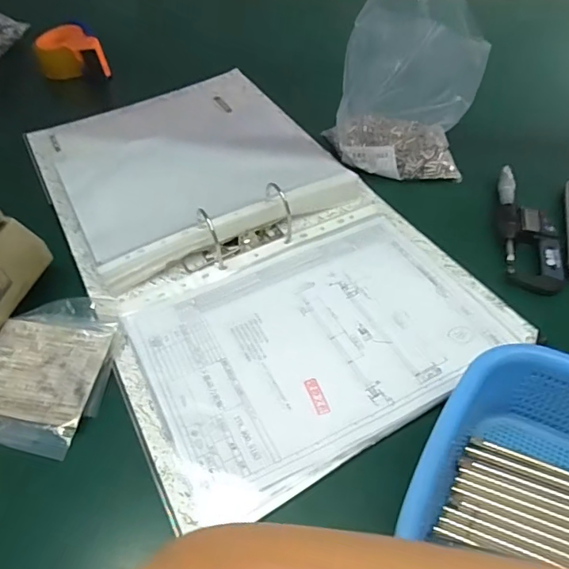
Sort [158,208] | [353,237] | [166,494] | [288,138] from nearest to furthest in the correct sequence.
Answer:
1. [166,494]
2. [353,237]
3. [158,208]
4. [288,138]

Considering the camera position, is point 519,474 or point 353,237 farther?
point 353,237

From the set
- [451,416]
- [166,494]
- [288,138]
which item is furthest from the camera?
[288,138]

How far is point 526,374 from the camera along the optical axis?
365 millimetres

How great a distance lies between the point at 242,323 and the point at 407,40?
1.190 feet

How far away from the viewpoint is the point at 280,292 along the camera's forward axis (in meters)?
0.486

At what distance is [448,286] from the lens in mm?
478

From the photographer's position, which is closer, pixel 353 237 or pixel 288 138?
pixel 353 237

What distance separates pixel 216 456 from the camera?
374mm

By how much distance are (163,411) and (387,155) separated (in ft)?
1.263

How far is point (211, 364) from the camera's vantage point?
0.436 m

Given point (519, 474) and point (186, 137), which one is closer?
point (519, 474)

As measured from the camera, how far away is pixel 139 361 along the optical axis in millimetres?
445

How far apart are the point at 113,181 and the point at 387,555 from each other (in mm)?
523

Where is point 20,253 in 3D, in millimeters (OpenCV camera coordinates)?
(-252, -29, 465)

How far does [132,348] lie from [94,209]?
196 mm

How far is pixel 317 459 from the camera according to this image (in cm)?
37.4

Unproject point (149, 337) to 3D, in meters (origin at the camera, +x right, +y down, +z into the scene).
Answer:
(-0.126, 0.049, 0.456)

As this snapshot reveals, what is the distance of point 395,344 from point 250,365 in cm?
13.1

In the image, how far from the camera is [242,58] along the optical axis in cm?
110.1

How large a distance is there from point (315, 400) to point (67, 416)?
205 millimetres

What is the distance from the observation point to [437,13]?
52.8 cm

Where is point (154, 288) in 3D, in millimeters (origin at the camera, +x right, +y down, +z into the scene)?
(-134, 4, 505)
